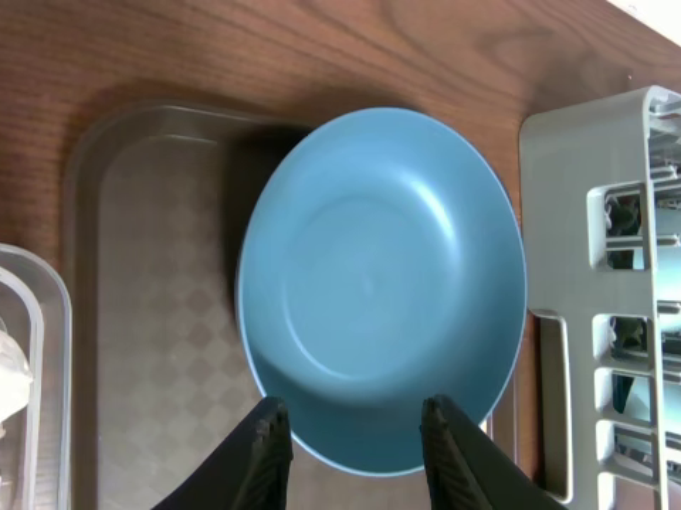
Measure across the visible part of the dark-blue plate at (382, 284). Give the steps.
Actual span ≈ 19.6 cm
Edge pixels: (381, 108), (381, 476)
Apparent span = 476 - 108 = 368 px
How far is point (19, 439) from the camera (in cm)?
19.4
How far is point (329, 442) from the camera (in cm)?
23.9
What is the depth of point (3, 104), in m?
0.197
